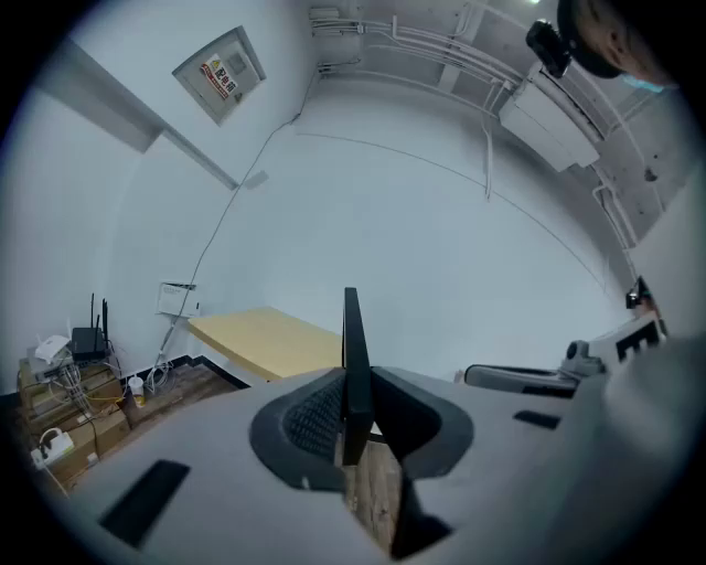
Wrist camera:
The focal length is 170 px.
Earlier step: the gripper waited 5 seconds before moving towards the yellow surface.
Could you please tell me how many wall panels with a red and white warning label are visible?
There is one wall panel with a red and white warning label.
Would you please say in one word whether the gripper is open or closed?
Closed
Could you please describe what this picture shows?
A fisheye view from a gripper shows a room with pale walls, a yellow flat-topped surface, networking equipment and cables on the left, pipes along the ceiling, and part of a person at the top right.
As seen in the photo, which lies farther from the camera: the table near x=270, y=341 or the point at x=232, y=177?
point at x=232, y=177
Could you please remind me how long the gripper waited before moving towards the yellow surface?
The gripper waited 5 seconds.
